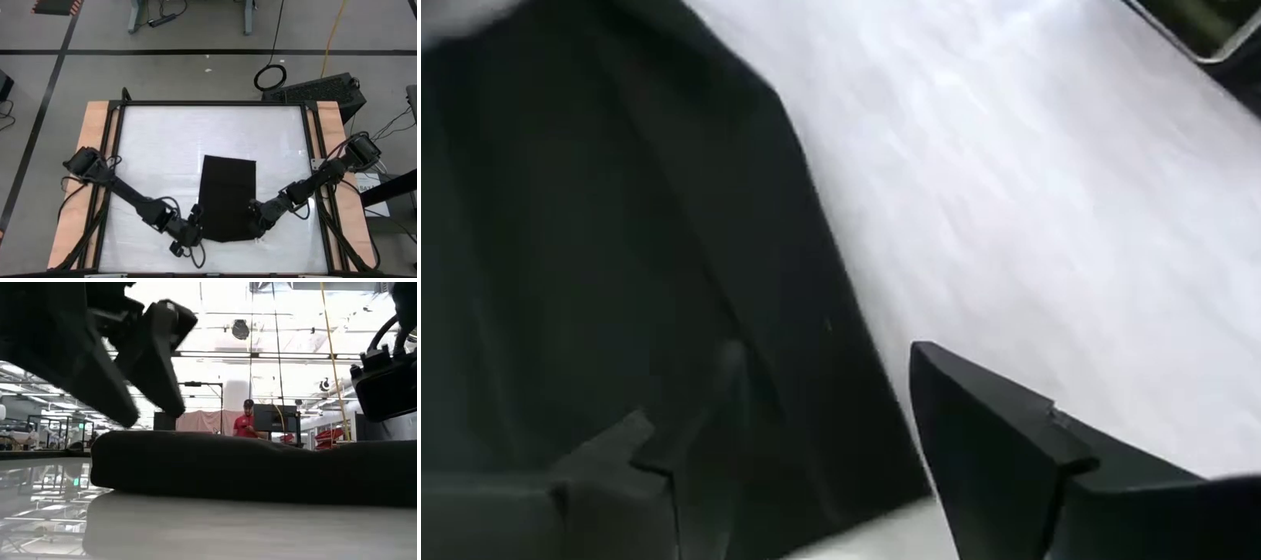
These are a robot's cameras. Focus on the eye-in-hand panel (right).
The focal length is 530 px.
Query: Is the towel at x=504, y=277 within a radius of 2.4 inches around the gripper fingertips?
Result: no
